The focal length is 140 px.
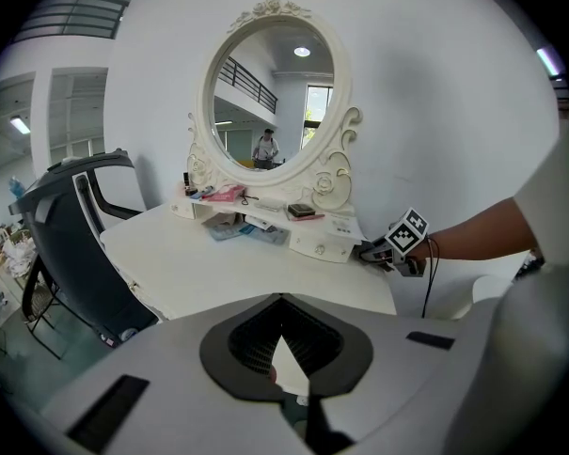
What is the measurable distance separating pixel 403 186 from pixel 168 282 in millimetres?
691

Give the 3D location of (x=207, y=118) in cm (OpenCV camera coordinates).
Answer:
(-29.5, -42.1, 42.5)

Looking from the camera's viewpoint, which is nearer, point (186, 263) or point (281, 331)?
point (281, 331)

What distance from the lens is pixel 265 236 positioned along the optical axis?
45.3 centimetres

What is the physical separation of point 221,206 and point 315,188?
29.3 centimetres

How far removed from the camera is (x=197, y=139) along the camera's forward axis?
0.460 metres

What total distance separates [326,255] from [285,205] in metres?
0.201

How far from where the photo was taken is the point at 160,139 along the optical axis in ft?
1.836

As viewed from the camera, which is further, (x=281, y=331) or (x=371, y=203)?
(x=371, y=203)

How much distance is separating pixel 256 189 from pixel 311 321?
47.4cm

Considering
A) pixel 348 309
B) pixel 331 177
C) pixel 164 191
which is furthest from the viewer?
pixel 164 191

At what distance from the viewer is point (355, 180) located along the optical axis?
0.407m

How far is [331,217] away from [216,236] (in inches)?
14.12

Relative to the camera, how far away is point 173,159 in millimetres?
590

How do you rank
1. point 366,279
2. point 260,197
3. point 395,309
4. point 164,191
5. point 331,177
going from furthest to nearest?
point 164,191, point 260,197, point 331,177, point 366,279, point 395,309

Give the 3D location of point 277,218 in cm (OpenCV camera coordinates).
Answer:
(-1.8, -2.5, 38.7)

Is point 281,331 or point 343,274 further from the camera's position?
point 343,274

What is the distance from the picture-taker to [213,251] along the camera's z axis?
367mm

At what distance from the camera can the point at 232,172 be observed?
1.549 ft

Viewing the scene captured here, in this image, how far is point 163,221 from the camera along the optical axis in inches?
18.08

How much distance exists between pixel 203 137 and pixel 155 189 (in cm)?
63.1

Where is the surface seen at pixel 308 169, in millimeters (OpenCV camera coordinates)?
(75, -175, 409)

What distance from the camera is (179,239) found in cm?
38.5
